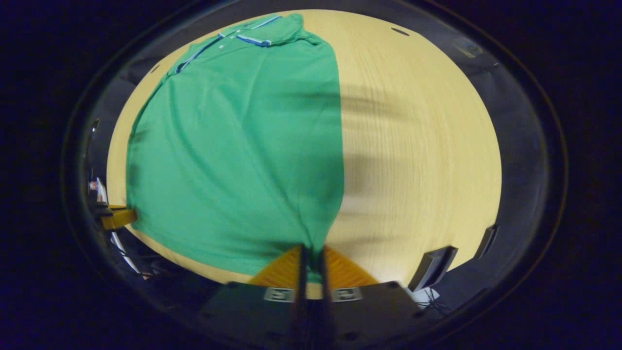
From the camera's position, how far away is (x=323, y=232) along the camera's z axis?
13.2 centimetres

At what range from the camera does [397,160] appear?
0.424 feet

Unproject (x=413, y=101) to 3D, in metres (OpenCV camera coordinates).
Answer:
(0.117, -0.101, 0.129)

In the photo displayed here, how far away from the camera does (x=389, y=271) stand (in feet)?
0.428

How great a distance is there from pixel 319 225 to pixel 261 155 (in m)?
0.087

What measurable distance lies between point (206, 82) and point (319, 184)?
0.215m

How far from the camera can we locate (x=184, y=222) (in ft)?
0.430

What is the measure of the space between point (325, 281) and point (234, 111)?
18.5cm

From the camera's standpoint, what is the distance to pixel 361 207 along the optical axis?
0.131 m

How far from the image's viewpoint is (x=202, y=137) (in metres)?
0.132

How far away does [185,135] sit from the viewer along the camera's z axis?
131 mm

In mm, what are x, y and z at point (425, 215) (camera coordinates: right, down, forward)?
(121, 43, 128)

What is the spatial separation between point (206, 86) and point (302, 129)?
157 millimetres

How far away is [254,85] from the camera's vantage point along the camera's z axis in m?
0.132

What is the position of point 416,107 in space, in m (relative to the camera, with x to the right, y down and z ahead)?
(0.119, -0.093, 0.129)

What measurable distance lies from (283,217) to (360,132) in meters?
0.111

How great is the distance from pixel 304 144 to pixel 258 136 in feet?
0.145

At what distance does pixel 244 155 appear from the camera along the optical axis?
0.131m
